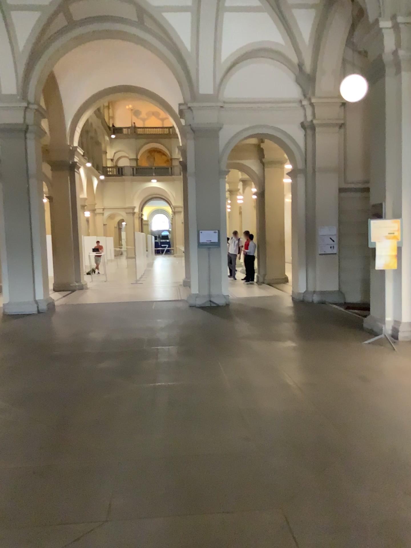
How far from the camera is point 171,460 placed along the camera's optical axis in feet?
10.8

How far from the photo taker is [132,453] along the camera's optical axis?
11.1ft

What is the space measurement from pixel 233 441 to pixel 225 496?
0.77 m

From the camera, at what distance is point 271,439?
3582 mm

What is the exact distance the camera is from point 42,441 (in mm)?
3652

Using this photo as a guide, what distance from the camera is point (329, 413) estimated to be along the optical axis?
4047mm

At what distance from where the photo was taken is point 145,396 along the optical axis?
4625 mm

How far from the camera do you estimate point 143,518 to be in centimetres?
261

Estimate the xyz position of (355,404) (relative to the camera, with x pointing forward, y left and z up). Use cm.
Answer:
(423, -140, -127)

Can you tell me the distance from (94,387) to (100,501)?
2162mm

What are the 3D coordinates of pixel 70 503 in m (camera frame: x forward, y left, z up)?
(2.78, 0.82, -1.44)

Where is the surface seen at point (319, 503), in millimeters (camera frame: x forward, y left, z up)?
(2713, -684, -1406)

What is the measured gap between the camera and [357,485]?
288 centimetres

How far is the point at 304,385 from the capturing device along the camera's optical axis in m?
4.81
